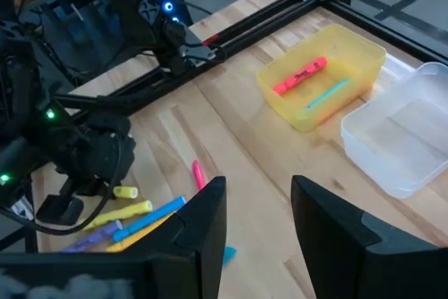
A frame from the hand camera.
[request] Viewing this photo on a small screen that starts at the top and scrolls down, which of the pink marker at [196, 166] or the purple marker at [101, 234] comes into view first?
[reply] the pink marker
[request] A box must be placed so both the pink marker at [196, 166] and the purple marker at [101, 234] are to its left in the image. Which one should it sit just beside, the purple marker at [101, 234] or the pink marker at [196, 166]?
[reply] the pink marker
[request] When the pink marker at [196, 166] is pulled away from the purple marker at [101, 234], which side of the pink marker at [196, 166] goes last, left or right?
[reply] left
